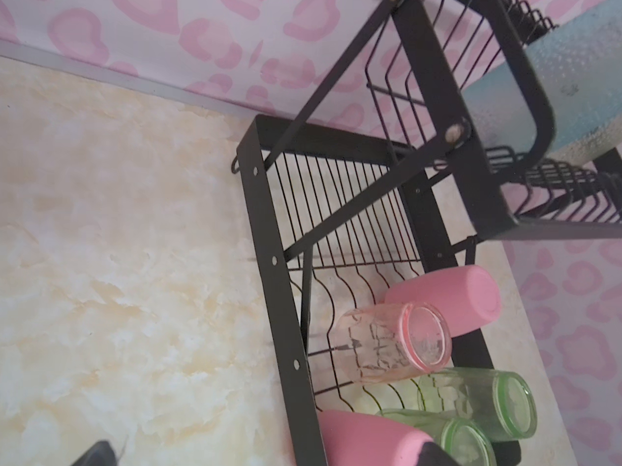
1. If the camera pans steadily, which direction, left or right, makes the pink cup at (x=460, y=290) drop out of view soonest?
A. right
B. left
B.
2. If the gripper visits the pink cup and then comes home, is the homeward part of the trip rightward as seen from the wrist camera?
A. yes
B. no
B.
